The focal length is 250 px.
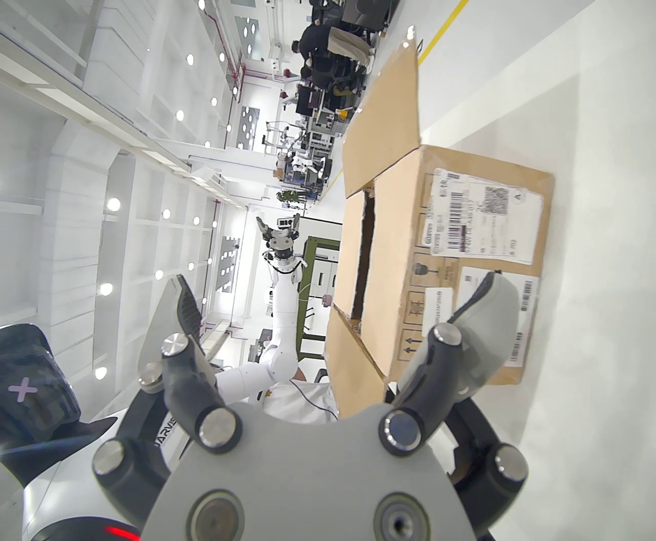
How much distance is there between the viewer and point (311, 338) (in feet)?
5.14

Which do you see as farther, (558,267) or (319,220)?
(319,220)

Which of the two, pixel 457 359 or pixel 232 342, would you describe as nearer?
pixel 457 359

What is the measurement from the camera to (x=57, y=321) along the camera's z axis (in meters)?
3.66

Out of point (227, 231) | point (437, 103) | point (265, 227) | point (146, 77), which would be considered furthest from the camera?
point (227, 231)

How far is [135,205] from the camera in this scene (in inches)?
193.80

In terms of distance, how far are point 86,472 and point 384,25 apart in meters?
4.55

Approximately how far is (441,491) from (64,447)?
0.61 m

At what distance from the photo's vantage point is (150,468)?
0.198 feet

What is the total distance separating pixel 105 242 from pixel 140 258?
0.71 meters

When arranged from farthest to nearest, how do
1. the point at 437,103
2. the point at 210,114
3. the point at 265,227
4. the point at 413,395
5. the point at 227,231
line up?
the point at 227,231
the point at 210,114
the point at 437,103
the point at 265,227
the point at 413,395

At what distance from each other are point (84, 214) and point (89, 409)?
348.8 cm

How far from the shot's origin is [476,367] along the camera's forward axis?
2.95 inches

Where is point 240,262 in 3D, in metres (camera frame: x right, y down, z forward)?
(-2.348, 0.060, 7.284)

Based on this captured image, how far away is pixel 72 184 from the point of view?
3.74m

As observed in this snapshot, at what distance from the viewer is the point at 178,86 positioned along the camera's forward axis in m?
5.04

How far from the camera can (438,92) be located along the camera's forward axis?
1.65 meters

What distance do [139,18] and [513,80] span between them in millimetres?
6273

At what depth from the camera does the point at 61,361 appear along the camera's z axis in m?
3.69

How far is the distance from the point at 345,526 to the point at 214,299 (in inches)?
316.69

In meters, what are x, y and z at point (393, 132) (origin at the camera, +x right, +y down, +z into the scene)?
(0.084, -0.146, 0.275)

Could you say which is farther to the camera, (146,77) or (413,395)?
(146,77)

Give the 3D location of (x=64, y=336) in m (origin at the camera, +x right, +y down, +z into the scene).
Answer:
(-4.175, 1.256, 3.757)
